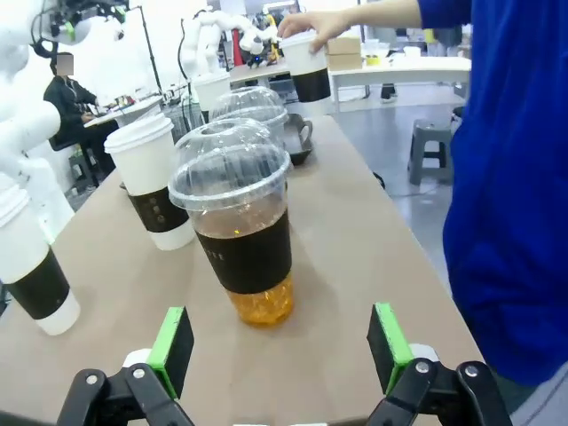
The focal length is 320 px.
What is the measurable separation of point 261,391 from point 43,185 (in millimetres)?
802

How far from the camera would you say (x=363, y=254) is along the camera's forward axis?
35.0 centimetres

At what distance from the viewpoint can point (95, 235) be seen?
0.488 m

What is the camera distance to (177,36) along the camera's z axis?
2.313 m

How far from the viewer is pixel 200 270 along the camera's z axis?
0.370 m

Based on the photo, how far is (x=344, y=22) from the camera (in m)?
0.495

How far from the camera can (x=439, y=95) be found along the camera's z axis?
13.943 ft

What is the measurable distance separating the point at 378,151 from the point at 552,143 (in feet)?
8.809

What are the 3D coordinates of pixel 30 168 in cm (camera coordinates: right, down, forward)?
(-65.9, -13.6, 64.3)

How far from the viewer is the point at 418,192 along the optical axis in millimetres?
2109

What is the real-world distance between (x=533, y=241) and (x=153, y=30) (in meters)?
2.810

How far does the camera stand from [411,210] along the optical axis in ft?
6.320

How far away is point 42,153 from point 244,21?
243.6cm

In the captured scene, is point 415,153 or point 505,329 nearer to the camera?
point 505,329

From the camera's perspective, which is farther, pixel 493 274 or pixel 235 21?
pixel 235 21

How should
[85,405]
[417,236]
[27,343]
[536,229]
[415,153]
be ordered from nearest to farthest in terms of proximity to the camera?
[85,405] → [536,229] → [27,343] → [417,236] → [415,153]

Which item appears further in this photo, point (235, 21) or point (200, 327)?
point (235, 21)

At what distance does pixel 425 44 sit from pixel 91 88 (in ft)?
18.338

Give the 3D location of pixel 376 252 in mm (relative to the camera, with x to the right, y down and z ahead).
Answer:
(103, 36, 350)

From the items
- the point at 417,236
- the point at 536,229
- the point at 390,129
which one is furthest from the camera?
the point at 390,129

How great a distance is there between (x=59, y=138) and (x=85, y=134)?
0.266m

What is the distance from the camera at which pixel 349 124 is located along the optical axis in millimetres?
3571

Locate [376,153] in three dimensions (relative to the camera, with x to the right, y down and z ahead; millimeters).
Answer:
(818, -601, 2749)
